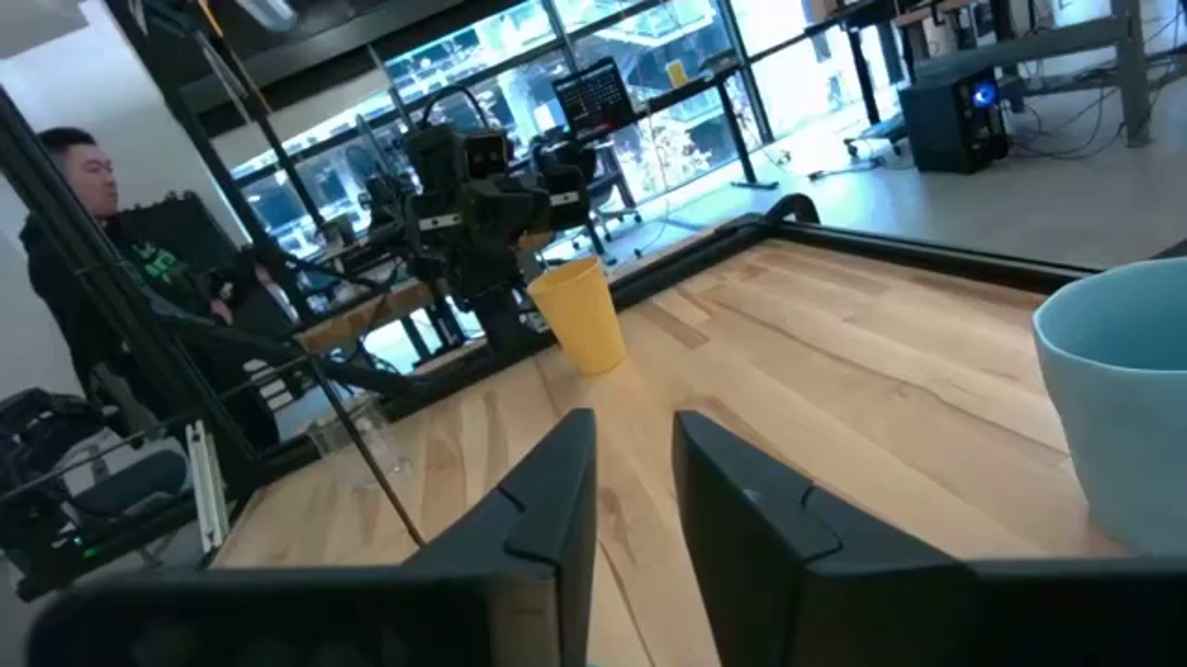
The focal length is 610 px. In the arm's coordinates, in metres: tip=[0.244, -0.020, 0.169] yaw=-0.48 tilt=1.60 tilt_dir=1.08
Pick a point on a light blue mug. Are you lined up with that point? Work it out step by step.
Light blue mug: pixel (1110, 323)
Going straight down, the gripper lands: below the picture
Offset right in the picture ≈ 0.187 m
Offset up in the picture ≈ 0.149 m
Picture right, in the arm's axes = (cos(yaw), sin(yaw)) = (cos(-0.48), sin(-0.48)) = (0.887, -0.462)
Picture up, in the arm's axes = (-sin(yaw), cos(yaw)) = (0.462, 0.887)
Move = offset right × picture right + offset up × picture up = 0.187 × (0.887, -0.462) + 0.149 × (0.462, 0.887) = (0.235, 0.046) m
New position = tip + move = (0.244, -0.020) + (0.235, 0.046) = (0.479, 0.026) m
Length of the move = √(0.235² + 0.046²) = 0.239 m
Lined up (within 0.02 m)? 0.239 ≥ 0.02, so no
